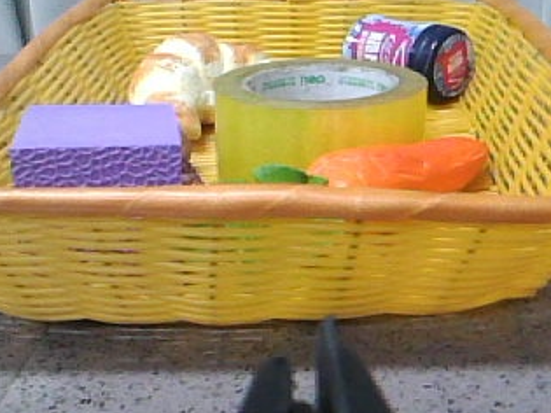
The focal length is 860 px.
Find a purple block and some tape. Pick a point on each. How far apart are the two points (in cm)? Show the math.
Purple block: at (100, 146), depth: about 31.0 cm
Tape: at (319, 118), depth: about 39.6 cm
Difference across the image: about 8.3 cm
Depth difference = 39.6 - 31.0 = 8.6 cm
Straight-line distance = sqrt(difference across the image^2 + depth difference^2) = sqrt(8.3^2 + 8.6^2) = 12.0 cm
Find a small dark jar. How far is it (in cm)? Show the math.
Position in the image: (415, 49)
Edge pixels: (357, 19), (470, 79)
Size in pixels = sqrt((470 - 357)^2 + (79 - 19)^2) = 128 px
Real size: about 8.7 cm
Distance = focal length * real size / size in pixels = 860 * 8.7 / 128 = 58.5 cm
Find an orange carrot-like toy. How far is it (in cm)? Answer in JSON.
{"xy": [415, 161], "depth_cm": 38.4}
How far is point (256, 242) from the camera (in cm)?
27.9
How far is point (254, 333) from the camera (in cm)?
32.6
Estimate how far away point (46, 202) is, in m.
0.270
